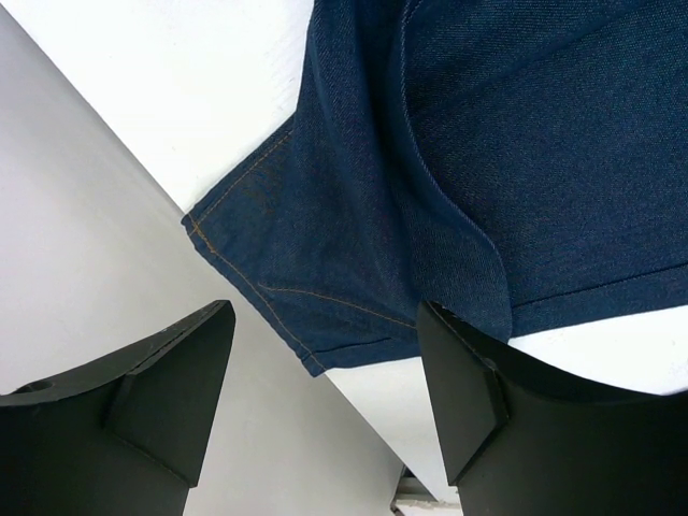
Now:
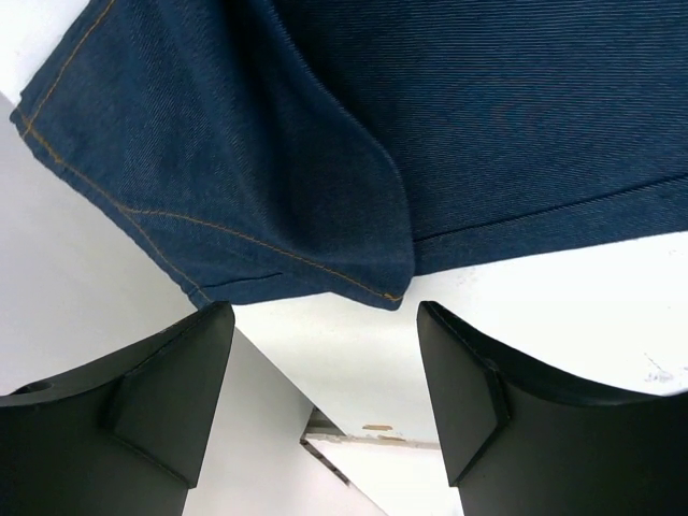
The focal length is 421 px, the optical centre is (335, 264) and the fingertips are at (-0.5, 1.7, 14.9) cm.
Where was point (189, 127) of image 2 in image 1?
[327, 225]
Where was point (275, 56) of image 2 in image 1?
[405, 171]
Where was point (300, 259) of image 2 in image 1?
[408, 326]
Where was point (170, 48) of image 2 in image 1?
[326, 171]
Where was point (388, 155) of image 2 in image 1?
[490, 240]
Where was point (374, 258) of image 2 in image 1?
[478, 322]
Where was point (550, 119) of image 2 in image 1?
[622, 210]
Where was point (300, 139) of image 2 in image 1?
[419, 231]
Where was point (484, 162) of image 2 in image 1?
[568, 243]
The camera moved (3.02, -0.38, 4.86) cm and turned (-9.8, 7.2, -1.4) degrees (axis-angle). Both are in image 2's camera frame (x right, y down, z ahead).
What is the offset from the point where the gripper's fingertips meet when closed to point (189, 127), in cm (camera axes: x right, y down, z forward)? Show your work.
In image 1: (327, 225)
Lens distortion: small
With the camera's turn undone = (327, 225) rotated by (9.8, -7.2, 1.4) degrees = (274, 149)
Parallax in x = 274 - 189 = 85 px
Pixels from centre = 274 - 335 = -61 px
Depth = (focal length · move right - pixels from centre · move ahead) / parallax = (421 · 3.02 - (-61) · 4.86) / 85 = (1271.42 - (-296.46)) / 85 = 1567.88 / 85 = 18.4 cm
Right of the camera = (x - centre x) · depth / focal length = (189 - 335) · 18.4 / 421 = -6.4 cm
Down from the camera = (y - centre y) · depth / focal length = (127 - 264) · 18.4 / 421 = -6.0 cm
From the fingertips = (right, down, depth) - fingertips = (-6.4, -6.0, 18.4) - (-0.5, 1.7, 14.9) = (-5.9, -7.7, 3.5) cm
Is that point where the fingertips would close? no
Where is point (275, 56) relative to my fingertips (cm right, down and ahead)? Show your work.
In image 1: (405, 171)
Lens distortion: small
With the camera's turn undone = (405, 171) rotated by (9.8, -7.2, 1.4) degrees = (357, 95)
Parallax in x = 357 - 275 = 82 px
Pixels from centre = 357 - 335 = 22 px
Depth = (focal length · move right - pixels from centre · move ahead) / parallax = (421 · 3.02 - 22 · 4.86) / 82 = (1271.42 - 106.92) / 82 = 1164.5 / 82 = 14.2 cm
Right of the camera = (x - centre x) · depth / focal length = (275 - 335) · 14.2 / 421 = -2.0 cm
Down from the camera = (y - centre y) · depth / focal length = (56 - 264) · 14.2 / 421 = -7.0 cm
From the fingertips = (right, down, depth) - fingertips = (-2.0, -7.0, 14.2) - (-0.5, 1.7, 14.9) = (-1.5, -8.7, -0.7) cm
Is that point where the fingertips would close? no
